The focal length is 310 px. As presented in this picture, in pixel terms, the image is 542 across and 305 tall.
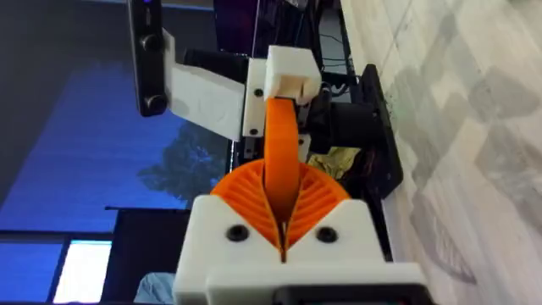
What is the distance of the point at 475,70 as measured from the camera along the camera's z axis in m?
0.26

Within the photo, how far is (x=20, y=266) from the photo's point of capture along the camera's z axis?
224.3 centimetres

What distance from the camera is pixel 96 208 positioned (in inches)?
94.47

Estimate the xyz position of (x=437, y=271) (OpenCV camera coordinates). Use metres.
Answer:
(0.157, 0.120, 0.299)

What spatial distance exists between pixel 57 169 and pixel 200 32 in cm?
178.0

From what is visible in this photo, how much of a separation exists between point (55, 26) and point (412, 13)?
3.65 metres

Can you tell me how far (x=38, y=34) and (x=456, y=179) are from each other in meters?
3.78

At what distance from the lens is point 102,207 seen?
240.7cm

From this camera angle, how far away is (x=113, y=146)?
102.37 inches

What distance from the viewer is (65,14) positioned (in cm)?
308.5

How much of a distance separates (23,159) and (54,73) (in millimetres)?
842

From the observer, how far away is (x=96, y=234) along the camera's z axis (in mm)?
2361

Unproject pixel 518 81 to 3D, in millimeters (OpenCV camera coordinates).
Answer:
(174, -47, 220)

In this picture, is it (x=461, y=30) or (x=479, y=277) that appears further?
(x=461, y=30)

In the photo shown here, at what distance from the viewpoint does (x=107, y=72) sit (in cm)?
288.4

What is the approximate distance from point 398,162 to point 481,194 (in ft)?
0.45

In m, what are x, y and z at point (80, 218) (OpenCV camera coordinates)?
(-1.491, 0.538, 2.364)

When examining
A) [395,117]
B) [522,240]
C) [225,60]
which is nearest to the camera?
[522,240]

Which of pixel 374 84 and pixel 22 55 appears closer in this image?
pixel 374 84

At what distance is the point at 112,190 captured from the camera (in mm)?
2463

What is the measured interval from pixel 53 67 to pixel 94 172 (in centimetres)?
114.4

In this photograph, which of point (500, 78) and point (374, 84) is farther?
point (374, 84)

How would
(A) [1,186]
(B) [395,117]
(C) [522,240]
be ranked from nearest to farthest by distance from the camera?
(C) [522,240] < (B) [395,117] < (A) [1,186]
